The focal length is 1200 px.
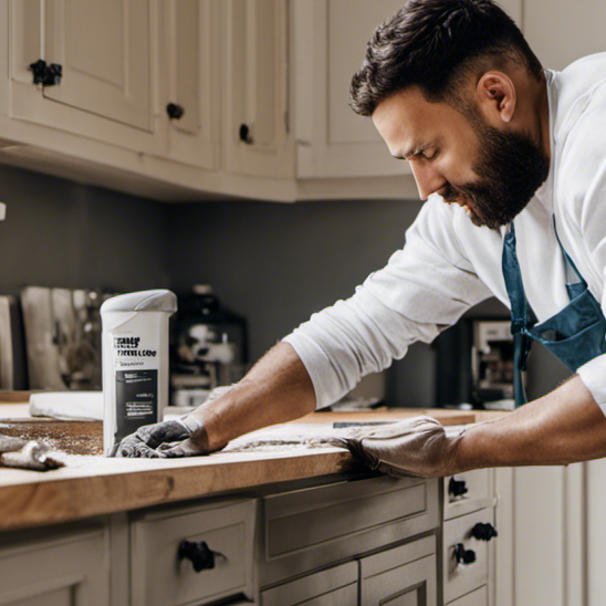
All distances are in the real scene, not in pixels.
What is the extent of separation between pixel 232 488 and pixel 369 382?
190 cm

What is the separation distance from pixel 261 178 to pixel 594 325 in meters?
1.45

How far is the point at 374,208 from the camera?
3.21 meters

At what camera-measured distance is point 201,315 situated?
3.05m

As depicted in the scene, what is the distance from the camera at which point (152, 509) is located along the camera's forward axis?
1.14 m

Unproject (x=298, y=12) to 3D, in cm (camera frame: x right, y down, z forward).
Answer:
(-1, -70, 289)

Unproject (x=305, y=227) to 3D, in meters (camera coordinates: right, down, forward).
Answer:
(0.01, -0.20, 3.24)

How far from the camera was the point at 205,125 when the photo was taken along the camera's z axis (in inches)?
101

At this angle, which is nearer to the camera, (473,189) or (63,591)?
(63,591)

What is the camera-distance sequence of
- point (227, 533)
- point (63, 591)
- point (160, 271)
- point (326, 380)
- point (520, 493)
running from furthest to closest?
point (160, 271), point (520, 493), point (326, 380), point (227, 533), point (63, 591)

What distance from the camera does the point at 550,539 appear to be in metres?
2.68

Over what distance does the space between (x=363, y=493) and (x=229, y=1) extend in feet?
4.74

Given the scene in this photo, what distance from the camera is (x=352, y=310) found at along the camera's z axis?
5.59 ft

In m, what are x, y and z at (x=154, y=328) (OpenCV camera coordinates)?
(-0.15, 0.03, 1.26)

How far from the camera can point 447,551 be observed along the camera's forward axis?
1.82m

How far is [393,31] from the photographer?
144 cm

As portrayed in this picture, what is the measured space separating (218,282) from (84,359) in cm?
73

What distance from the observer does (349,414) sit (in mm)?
2223

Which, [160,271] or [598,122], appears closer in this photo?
[598,122]

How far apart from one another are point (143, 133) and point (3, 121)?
46 cm

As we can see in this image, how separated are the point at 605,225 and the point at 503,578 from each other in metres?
1.62

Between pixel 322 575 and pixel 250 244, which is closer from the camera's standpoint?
pixel 322 575

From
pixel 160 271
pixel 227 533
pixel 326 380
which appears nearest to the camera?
pixel 227 533
